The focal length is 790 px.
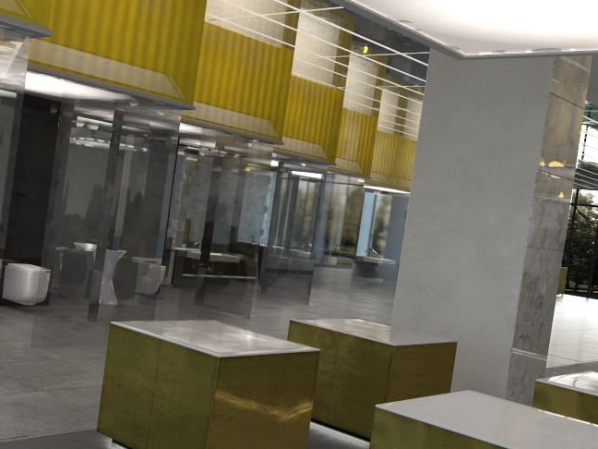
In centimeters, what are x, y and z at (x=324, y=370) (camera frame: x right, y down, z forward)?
(24, 166, 953)

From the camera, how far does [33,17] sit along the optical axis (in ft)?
24.4

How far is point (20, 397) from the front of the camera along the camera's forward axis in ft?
26.8

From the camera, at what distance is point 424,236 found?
488 inches

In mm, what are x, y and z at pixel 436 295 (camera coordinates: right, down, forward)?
(1792, 984, 12253)

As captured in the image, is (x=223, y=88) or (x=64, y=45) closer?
(x=64, y=45)

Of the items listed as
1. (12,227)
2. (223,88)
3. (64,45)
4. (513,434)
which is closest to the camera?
(513,434)

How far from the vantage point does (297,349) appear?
25.0 feet

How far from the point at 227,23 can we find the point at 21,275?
20.8ft

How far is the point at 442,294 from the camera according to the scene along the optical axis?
40.0 ft

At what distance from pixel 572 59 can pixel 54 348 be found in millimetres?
8056

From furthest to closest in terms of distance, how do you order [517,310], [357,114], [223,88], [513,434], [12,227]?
[357,114], [223,88], [12,227], [517,310], [513,434]

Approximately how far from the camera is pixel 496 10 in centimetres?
690

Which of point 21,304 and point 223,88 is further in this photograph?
point 223,88

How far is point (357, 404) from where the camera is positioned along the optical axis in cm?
930

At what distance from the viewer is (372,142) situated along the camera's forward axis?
2763cm

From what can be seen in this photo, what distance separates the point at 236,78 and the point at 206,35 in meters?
1.27

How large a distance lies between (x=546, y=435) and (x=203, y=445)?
2.43 meters

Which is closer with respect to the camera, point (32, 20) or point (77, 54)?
point (32, 20)

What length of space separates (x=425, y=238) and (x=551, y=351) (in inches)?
396

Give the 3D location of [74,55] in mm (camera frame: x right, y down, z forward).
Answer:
(-3017, -2363, 10643)

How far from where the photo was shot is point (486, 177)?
39.4 ft

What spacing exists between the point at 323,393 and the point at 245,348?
2.61 m
